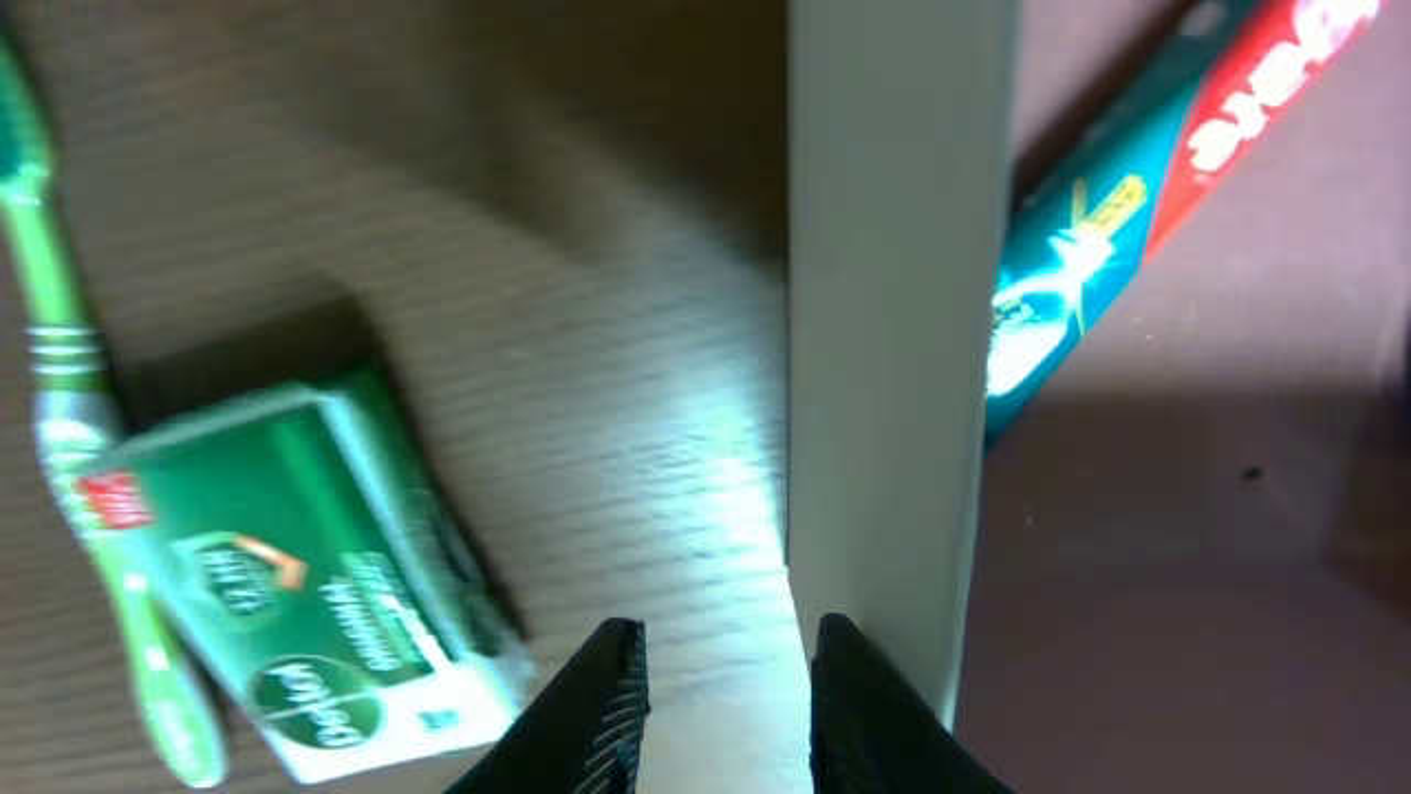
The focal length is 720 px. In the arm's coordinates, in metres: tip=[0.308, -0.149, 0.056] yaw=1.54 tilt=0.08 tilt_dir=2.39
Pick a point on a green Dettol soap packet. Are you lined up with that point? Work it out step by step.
Green Dettol soap packet: pixel (276, 519)
Spot straight below the gripper: (688, 435)
Offset right in the image ≈ -0.076 m
Offset up in the image ≈ -0.003 m
Image right, in the arm's axes = (cos(yaw), sin(yaw)) = (cos(1.54), sin(1.54)) = (0.031, 1.000)
Image up, in the arm's axes = (-sin(yaw), cos(yaw)) = (-1.000, 0.031)
Move = offset right × image right + offset up × image up = -0.076 × (0.031, 1.000) + (-0.003) × (-1.000, 0.031) = (0.001, -0.076) m
Target = tip + move = (0.308, -0.149) + (0.001, -0.076) = (0.309, -0.225) m
Length of the move = √(0.001² + (-0.076)²) = 0.076 m
Lined up (within 0.02 m)? 0.076 ≥ 0.02, so no
